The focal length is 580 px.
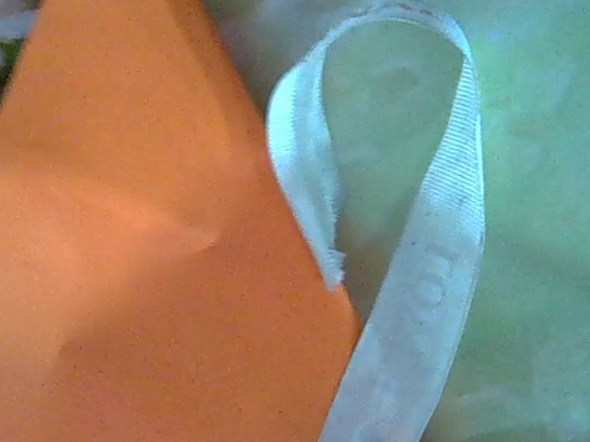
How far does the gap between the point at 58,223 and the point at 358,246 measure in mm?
86

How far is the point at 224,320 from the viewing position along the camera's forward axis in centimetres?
16.4

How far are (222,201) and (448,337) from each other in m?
0.07

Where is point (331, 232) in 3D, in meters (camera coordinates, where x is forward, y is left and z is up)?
(0.161, -0.010, -0.003)

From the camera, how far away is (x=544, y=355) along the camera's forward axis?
0.15 m

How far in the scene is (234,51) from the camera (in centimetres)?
17.0

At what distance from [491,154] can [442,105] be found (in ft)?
0.06

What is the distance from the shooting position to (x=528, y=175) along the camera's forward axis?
145 millimetres

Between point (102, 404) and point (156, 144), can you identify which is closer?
point (156, 144)

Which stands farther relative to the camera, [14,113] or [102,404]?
[102,404]

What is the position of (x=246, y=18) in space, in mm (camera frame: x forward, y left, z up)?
(166, 14, 57)

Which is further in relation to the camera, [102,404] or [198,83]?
[102,404]

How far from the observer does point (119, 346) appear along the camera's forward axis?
172 millimetres

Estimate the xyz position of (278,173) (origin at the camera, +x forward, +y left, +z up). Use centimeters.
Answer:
(15.5, 0.5, 1.3)

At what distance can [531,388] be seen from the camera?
0.16 m

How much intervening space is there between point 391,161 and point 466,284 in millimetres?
39

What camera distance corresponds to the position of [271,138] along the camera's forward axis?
155 mm

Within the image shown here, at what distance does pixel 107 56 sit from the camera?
147mm

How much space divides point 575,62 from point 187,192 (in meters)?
0.10

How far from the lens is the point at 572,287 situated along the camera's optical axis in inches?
5.78

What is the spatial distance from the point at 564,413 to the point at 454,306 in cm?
4.1
